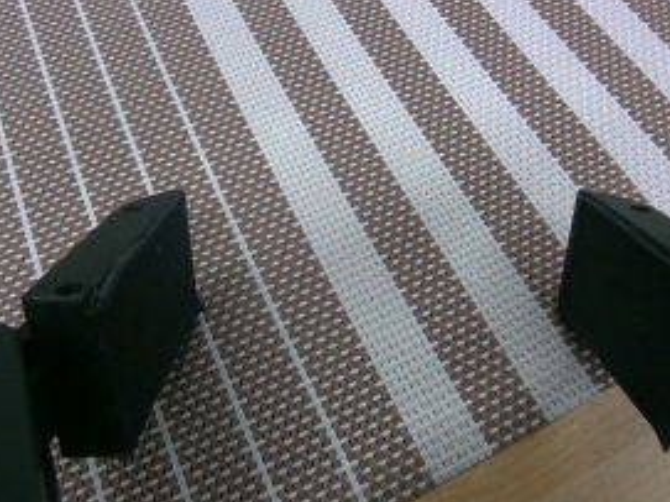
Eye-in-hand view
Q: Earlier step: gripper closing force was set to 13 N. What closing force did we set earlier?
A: It was set to 13 N.
Q: Is point column 25, row 191 located more distant from the camera compared to point column 629, row 251? Return a boolean.
A: true
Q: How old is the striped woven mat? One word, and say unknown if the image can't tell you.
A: Unknown
Q: Straight-line distance, point column 503, row 70 to the woven placemat at column 354, row 174? Use a full sentence.
A: The real-world distance between point column 503, row 70 and the woven placemat at column 354, row 174 is approximately 4.6 cm.
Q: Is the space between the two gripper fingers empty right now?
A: Yes, nothing is held between the fingers.
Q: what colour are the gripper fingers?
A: The gripper fingers are black.
